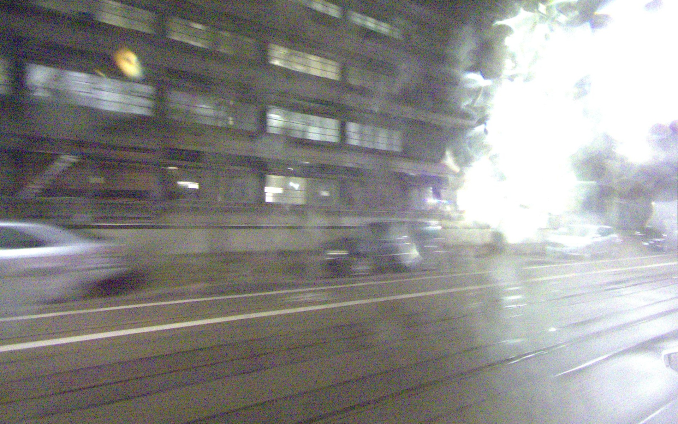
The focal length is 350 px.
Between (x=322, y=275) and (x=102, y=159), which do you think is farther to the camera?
(x=102, y=159)

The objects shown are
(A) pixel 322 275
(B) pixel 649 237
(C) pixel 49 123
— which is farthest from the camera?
(B) pixel 649 237

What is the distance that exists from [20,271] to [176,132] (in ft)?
49.3

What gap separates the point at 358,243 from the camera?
9.54 m

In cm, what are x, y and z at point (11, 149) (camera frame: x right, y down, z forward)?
(-1457, -276, 1535)

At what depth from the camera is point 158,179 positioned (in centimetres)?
1926

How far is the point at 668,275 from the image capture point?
10148mm

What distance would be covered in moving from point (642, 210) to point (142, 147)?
6459 cm

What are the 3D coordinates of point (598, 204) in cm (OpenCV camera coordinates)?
(2592, -94, 3510)

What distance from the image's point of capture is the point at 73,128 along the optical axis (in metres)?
17.3

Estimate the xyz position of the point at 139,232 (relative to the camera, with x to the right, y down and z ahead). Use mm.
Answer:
(-6352, 533, 10931)

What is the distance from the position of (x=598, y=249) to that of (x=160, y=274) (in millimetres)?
17675

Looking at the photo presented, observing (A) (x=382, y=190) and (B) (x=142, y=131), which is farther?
(A) (x=382, y=190)

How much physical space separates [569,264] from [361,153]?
15.7 metres

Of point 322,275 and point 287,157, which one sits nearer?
point 322,275

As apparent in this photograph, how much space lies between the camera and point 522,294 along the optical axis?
23.3 ft

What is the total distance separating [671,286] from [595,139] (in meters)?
13.6

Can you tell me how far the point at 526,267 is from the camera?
1192cm

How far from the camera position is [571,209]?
35.6m

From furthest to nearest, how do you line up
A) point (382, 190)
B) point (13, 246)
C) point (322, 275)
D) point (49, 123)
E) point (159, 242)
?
point (382, 190)
point (49, 123)
point (159, 242)
point (322, 275)
point (13, 246)

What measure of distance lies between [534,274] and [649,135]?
15.4 metres

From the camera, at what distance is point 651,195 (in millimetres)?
52930

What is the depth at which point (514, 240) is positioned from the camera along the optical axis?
20.8 meters
